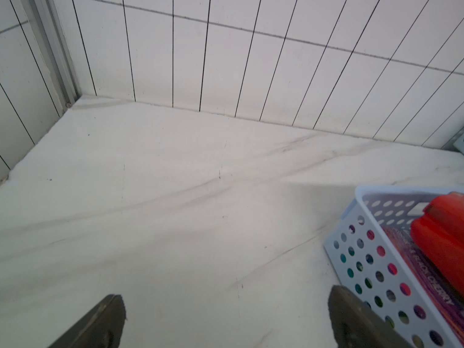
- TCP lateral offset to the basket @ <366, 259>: right by 14.4 centimetres
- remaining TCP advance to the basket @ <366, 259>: 8.1 centimetres
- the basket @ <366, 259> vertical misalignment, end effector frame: down by 5.8 centimetres
